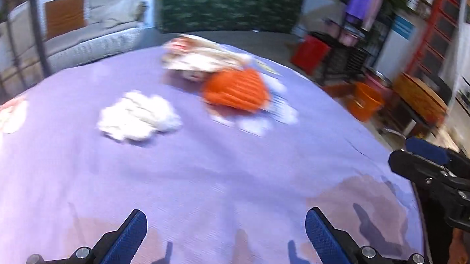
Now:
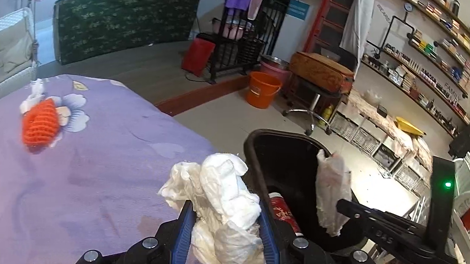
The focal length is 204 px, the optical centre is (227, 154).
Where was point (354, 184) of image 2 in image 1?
hidden
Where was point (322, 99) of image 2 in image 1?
[415, 126]
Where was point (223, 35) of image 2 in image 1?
[339, 40]
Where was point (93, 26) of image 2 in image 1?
[200, 2]
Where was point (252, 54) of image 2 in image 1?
[357, 64]
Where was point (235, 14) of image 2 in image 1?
[354, 22]
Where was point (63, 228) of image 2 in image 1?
hidden
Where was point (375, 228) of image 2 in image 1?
moved
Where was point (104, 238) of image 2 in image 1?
hidden
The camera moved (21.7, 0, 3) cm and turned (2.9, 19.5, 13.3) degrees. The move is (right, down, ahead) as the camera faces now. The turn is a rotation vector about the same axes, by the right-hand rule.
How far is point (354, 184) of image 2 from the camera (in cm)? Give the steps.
In image 1: hidden, so can't triangulate
Depth: about 130.5 cm
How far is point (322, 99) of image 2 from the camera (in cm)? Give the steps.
In image 1: (415, 126)
Lens distortion: too large to triangulate
Depth: about 177.5 cm
